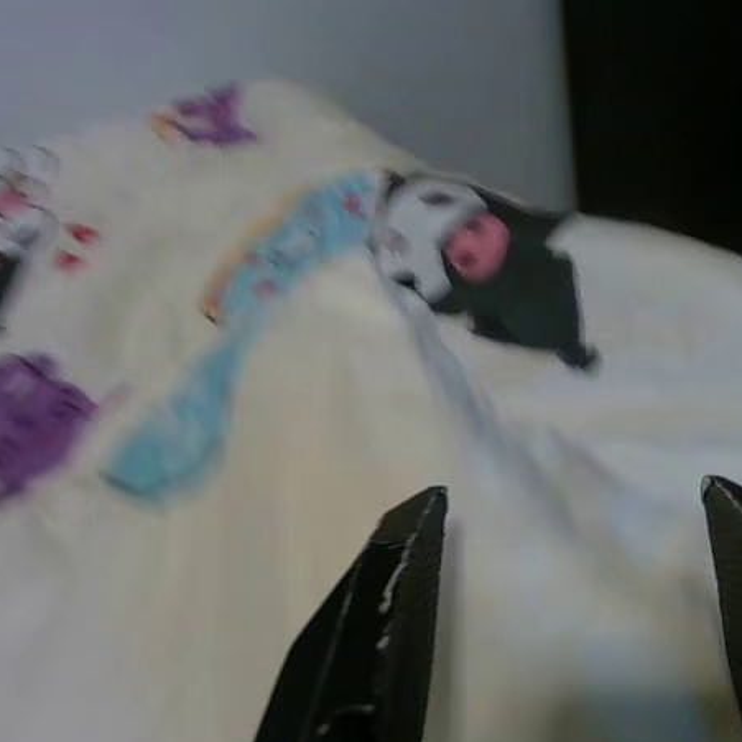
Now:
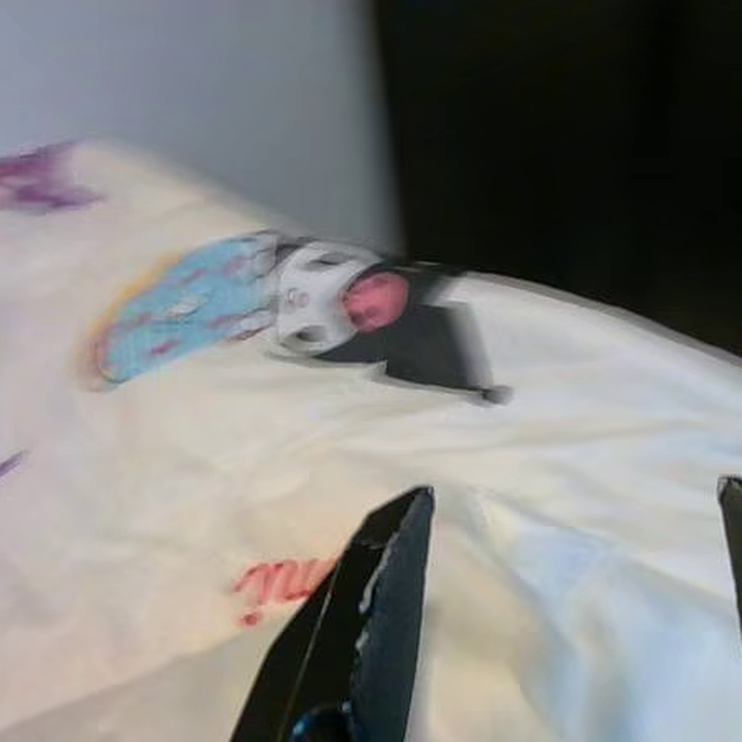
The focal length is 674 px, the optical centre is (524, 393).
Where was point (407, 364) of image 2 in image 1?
[500, 321]
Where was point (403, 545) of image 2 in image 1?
on the gripper
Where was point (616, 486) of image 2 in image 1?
hidden
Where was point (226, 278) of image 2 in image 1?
[339, 218]
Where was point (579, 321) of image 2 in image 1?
[699, 277]
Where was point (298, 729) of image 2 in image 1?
on the gripper
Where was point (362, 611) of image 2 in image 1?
on the gripper
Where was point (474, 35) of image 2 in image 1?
out of view
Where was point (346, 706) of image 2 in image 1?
on the gripper
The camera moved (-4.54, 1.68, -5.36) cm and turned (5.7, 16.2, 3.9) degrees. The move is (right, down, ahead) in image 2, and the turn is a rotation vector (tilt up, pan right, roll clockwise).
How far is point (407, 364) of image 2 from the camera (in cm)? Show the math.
Same point in image 1: (500, 321)
Lens distortion: small
Corrected for the turn = (500, 321) rotated by (-5.7, -16.2, -3.9) degrees = (300, 395)
Shift in x = 300 - 407 = -107 px
Pixels from centre = 300 - 524 = -224 px
Depth = (focal length × move right - pixels from centre × move ahead) / shift = (674 × (-4.54) - (-224) × (-5.36)) / (-107) = (-3059.96 - 1200.64) / (-107) = -4260.6 / (-107) = 39.8 cm
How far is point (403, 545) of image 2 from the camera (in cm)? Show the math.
Same point in image 1: it moves with the camera, so can't triangulate
Depth ≈ 9.5 cm
